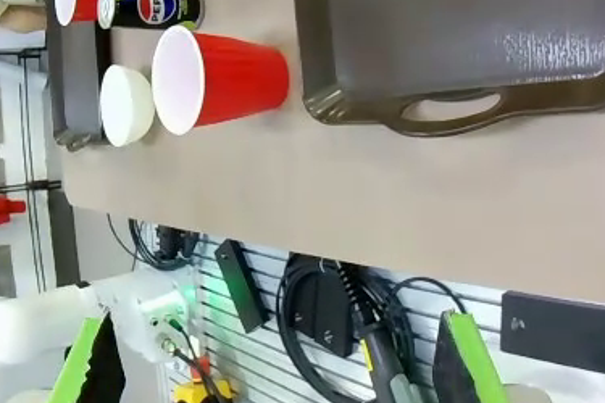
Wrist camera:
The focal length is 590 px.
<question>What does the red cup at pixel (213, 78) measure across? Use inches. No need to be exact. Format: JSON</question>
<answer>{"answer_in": 3}</answer>
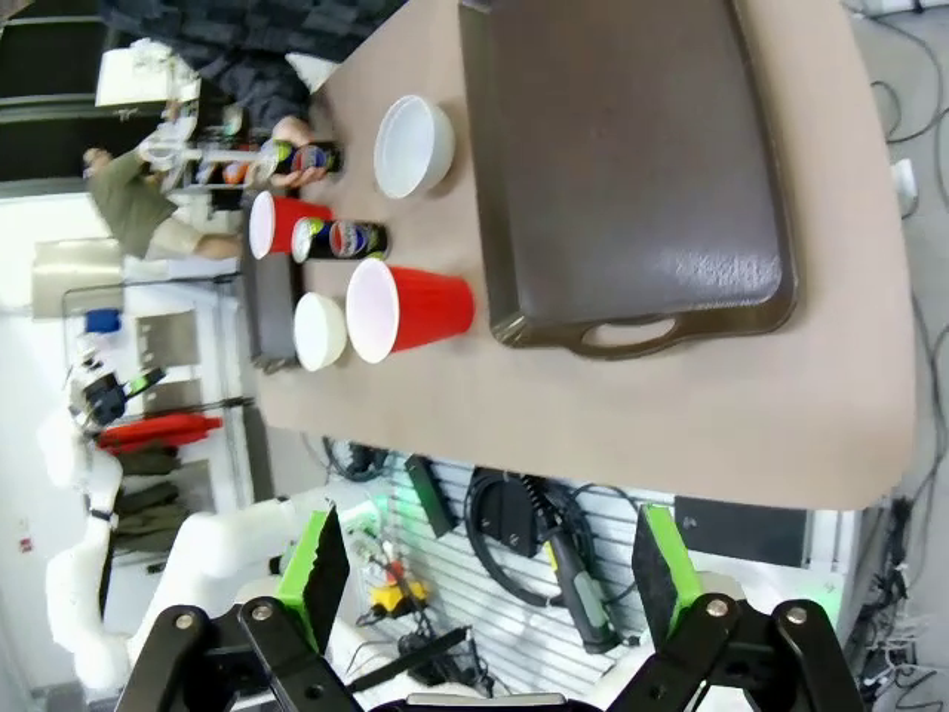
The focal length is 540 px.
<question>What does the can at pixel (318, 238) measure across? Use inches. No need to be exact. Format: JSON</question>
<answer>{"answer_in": 2}</answer>
